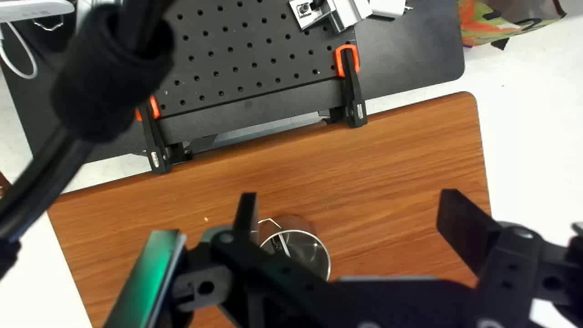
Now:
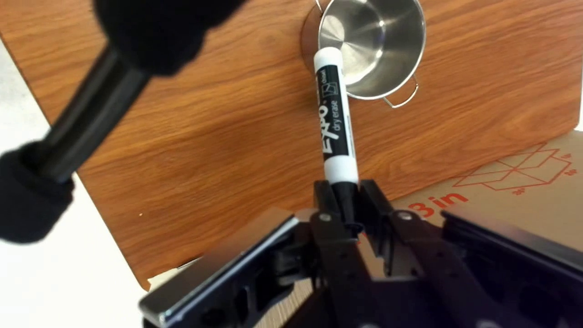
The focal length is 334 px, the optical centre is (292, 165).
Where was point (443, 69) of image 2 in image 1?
[367, 260]
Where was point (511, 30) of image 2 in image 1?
[422, 232]
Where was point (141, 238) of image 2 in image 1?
out of view
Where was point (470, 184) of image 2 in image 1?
out of view
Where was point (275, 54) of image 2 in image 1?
hidden
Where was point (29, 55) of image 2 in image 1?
[75, 255]
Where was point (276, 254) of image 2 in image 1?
on the gripper
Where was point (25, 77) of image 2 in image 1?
[71, 268]
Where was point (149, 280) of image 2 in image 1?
out of view
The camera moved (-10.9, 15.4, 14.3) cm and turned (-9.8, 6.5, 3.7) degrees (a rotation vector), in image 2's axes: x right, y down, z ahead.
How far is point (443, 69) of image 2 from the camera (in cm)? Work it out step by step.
Same point in image 1: (367, 260)
Lens distortion: small
With the camera's turn undone = (367, 260) rotated by (9.8, -6.5, -3.7) degrees = (330, 196)
Disparity in y = 196 - 69 = 127 px
Pixels from centre = 196 - 165 = 31 px
Depth = (focal length × move down - pixels from centre × move ahead) / disparity = (334 × 15.4 - 31 × 14.3) / 127 = (5143.6 - 443.3) / 127 = 4700.3 / 127 = 37.0 cm
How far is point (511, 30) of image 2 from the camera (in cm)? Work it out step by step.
Same point in image 1: (422, 232)
Lens distortion: small
With the camera's turn undone = (422, 232) rotated by (9.8, -6.5, -3.7) degrees = (380, 166)
Disparity in y = 166 - 30 = 136 px
Pixels from centre = 166 - 165 = 1 px
Depth = (focal length × move down - pixels from centre × move ahead) / disparity = (334 × 15.4 - 1 × 14.3) / 136 = (5143.6 - 14.3) / 136 = 5129.3 / 136 = 37.7 cm
